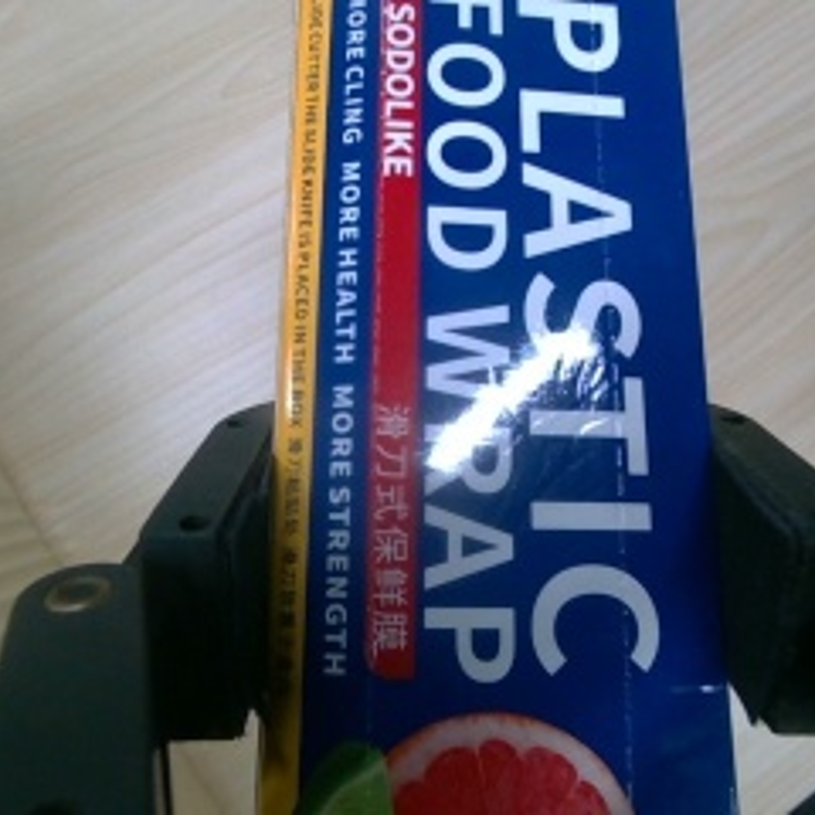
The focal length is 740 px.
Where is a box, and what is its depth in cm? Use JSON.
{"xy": [500, 684], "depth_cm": 8.1}
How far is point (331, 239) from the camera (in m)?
0.093
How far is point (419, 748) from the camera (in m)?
0.078
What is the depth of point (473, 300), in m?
0.092
